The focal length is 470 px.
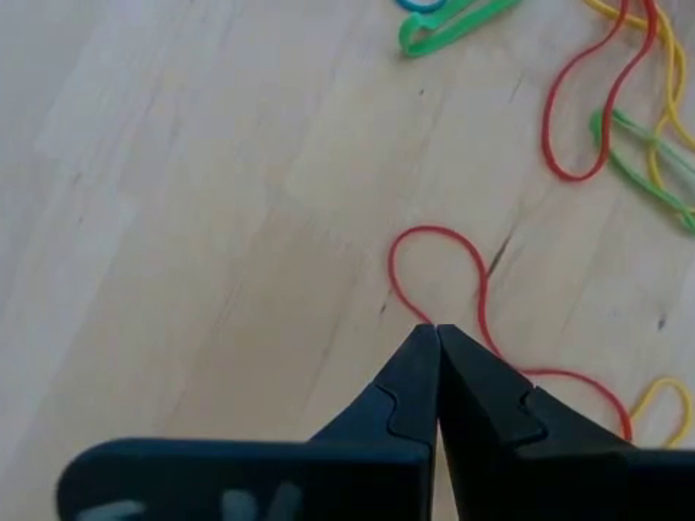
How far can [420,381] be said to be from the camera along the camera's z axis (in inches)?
2.94

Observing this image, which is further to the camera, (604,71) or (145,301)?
(604,71)

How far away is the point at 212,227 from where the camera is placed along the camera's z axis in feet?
0.637

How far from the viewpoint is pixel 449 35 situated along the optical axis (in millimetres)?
205

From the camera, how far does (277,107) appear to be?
198 mm

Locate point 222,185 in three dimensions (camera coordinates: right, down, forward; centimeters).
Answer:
(-5.1, -3.0, 19.5)

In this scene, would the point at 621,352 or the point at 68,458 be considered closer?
the point at 68,458

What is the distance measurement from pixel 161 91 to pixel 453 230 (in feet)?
0.439

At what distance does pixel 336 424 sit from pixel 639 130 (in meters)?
0.222

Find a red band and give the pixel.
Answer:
(446,275)

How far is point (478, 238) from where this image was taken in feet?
0.670

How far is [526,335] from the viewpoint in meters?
0.205

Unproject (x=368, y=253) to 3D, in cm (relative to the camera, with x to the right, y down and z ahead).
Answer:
(0.9, -0.3, 20.0)

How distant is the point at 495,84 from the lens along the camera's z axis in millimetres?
207

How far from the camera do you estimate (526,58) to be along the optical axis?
0.686 feet

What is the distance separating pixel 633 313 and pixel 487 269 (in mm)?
75

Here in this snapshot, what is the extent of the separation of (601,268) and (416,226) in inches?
3.55
